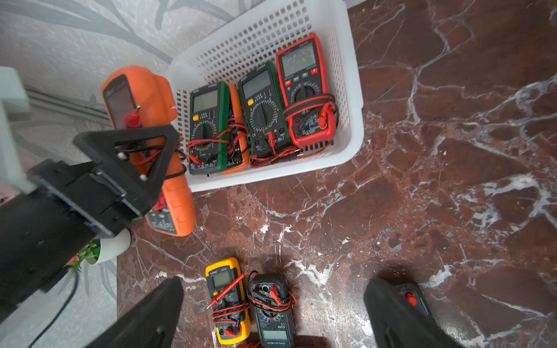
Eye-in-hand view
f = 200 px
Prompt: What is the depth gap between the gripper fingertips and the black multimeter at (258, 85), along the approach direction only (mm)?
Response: About 368 mm, forward only.

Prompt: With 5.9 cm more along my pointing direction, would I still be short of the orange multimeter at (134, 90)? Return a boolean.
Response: true

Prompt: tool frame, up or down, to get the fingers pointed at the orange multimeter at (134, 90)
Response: It's up in the gripper's frame.

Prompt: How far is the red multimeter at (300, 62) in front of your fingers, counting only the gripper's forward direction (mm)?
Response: 318 mm forward.

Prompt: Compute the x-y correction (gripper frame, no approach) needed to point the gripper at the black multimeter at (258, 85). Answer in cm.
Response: Move 3.2 cm to the left and 6.3 cm up.

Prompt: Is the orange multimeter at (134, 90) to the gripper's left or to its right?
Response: The answer is left.

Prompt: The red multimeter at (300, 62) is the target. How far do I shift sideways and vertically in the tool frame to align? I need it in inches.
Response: To center the red multimeter at (300, 62) on the tool axis, the gripper moves 1.8 in to the right and 3.9 in up.

